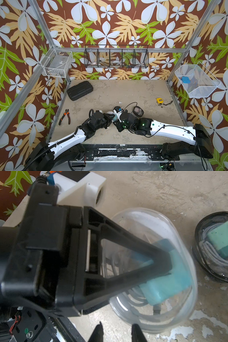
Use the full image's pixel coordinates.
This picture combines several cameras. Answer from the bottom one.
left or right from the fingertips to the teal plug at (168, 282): right
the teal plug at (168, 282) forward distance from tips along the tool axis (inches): 1.1
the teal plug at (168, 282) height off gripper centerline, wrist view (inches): up 0.8
